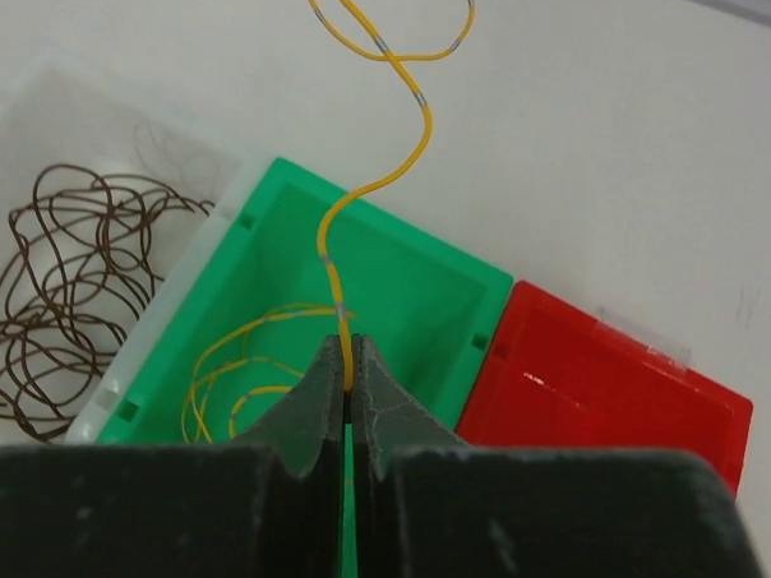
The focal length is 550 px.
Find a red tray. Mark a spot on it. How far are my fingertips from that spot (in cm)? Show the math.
Where the fingertips would meet: pixel (347, 344), depth ~ 15.0 cm
Red tray: pixel (576, 388), depth ~ 29.3 cm
Forward = object depth - fingertip depth = 29.3 - 15.0 = 14.3 cm
Right of the fingertips ~ 12.0 cm
Down from the fingertips ~ 4.0 cm
Total distance = sqrt(forward**2 + right**2 + down**2) = sqrt(14.3**2 + 12.0**2 + 4.0**2) = 19.1 cm
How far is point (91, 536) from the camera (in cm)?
3.1
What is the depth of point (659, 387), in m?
0.249
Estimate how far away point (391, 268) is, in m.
0.265
